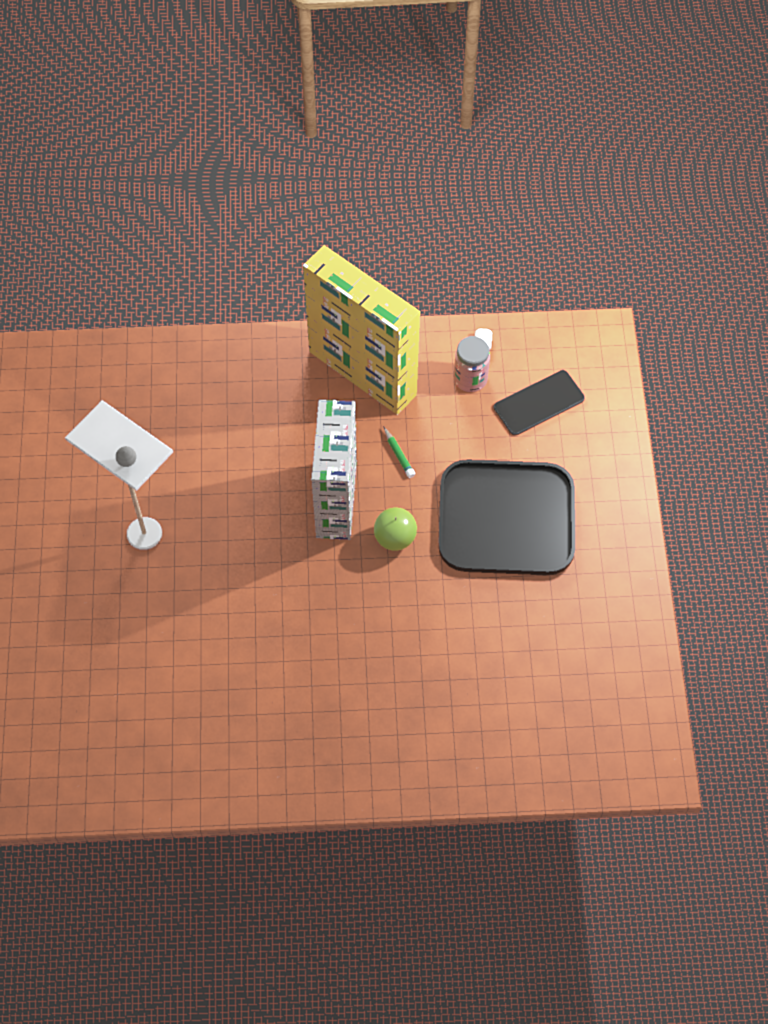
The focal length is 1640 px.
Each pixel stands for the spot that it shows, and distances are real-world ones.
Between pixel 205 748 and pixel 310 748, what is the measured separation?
0.17m

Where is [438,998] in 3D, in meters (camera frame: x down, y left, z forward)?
(0.912, -0.102, 3.075)

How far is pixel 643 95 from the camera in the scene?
13.349ft

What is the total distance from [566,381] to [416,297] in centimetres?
91.4

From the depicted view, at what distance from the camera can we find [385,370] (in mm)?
2832

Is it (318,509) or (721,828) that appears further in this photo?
(721,828)

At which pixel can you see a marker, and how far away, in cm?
[399, 454], 288.0 cm

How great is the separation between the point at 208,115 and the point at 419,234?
0.63m

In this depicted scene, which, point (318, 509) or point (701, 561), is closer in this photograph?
point (318, 509)

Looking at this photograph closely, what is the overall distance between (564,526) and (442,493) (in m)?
0.22

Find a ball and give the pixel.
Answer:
[125, 456]

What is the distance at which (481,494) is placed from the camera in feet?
9.37

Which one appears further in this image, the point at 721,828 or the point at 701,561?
the point at 701,561

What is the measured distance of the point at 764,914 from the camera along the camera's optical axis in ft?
10.33

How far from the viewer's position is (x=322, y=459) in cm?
264.6

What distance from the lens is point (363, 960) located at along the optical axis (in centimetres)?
310.6

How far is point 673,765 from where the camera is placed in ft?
8.65

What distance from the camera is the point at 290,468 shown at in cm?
288.2

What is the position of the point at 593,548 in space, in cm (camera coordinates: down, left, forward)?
(6.3, -35.9, 281.2)
